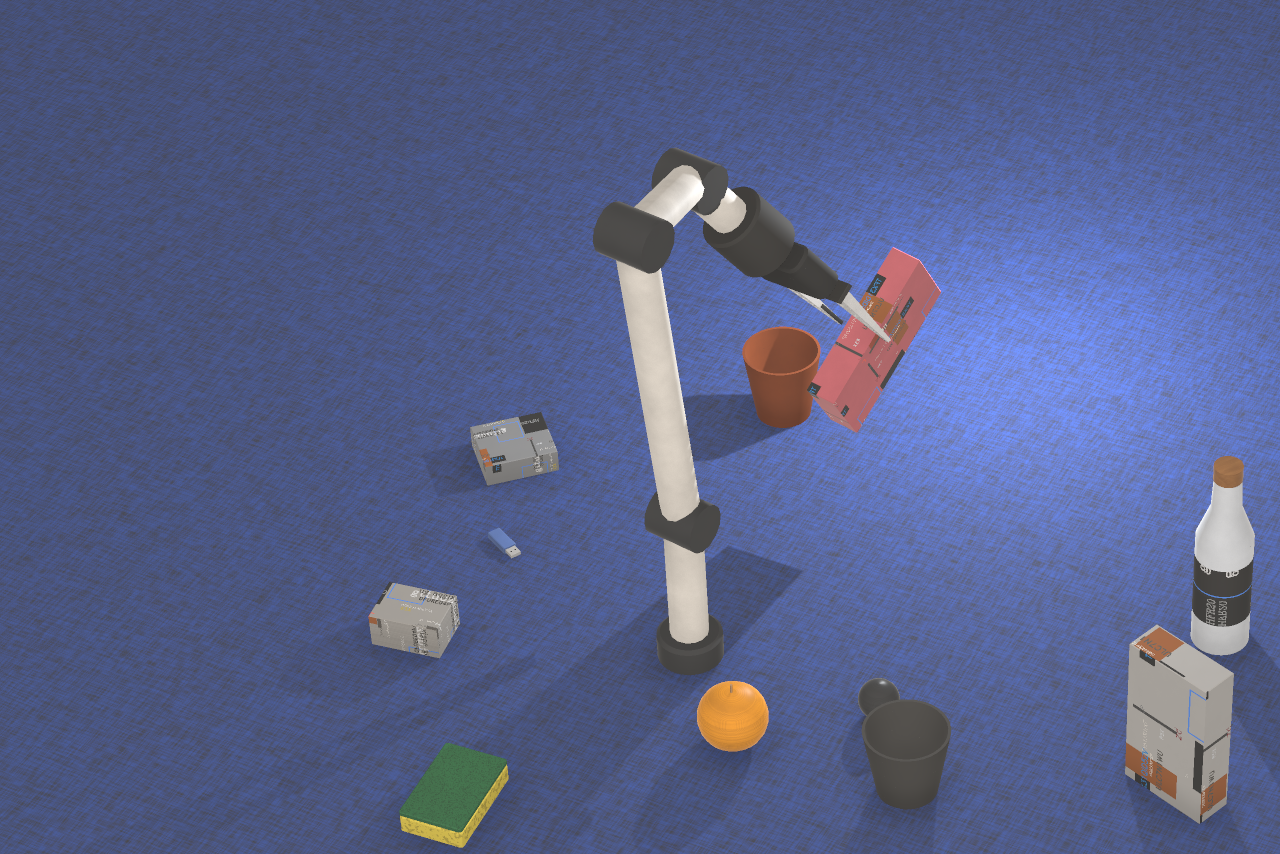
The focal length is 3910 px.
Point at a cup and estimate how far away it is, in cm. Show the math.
Pixel: (906, 751)
Opposite edges: (906, 699), (906, 808)
Apparent size = 808 - 699 = 109 px
Actual size ≈ 10.9 cm
Distance from the camera = focal length · actual size / apparent size = 3910 · 10.9 / 109 = 391.0 cm
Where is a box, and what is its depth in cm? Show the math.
Pixel: (414, 620)
Opposite edges: (371, 611), (456, 628)
Apparent size = √((456 - 371)² + (628 - 611)²) = 87 px
Actual size ≈ 9.1 cm
Distance from the camera = focal length · actual size / apparent size = 3910 · 9.1 / 87 = 409.0 cm
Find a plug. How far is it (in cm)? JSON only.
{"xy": [504, 542], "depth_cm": 423.1}
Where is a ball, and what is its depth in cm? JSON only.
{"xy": [876, 694], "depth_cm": 397.1}
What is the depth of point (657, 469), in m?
3.900
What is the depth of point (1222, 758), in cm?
382.9
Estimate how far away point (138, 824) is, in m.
3.940
